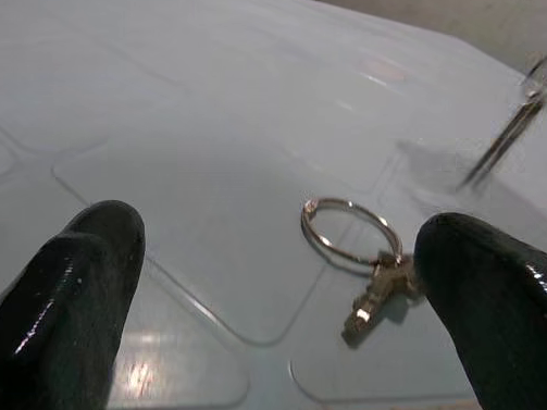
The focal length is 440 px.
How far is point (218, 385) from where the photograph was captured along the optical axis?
10.6cm

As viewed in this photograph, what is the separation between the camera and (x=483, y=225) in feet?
0.295

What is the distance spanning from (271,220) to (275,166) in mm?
44

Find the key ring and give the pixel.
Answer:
(347, 232)

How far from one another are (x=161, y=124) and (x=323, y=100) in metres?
0.142

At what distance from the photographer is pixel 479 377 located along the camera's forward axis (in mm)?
82

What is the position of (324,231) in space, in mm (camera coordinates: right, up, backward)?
(20, -10, -171)

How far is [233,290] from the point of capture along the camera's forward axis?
5.21 inches

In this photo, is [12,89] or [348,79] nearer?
[12,89]

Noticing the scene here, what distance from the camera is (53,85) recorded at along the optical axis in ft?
0.689

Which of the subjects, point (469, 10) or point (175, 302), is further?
point (469, 10)

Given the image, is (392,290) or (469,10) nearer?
(392,290)

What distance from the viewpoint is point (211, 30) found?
1.291ft

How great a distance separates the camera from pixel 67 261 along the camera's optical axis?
6.8 cm

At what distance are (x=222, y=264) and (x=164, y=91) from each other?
0.457 ft

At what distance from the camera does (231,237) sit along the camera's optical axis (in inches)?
6.00

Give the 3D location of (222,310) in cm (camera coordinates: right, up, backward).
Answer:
(-1.4, -3.0, -12.5)

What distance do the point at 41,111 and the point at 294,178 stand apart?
0.379 feet
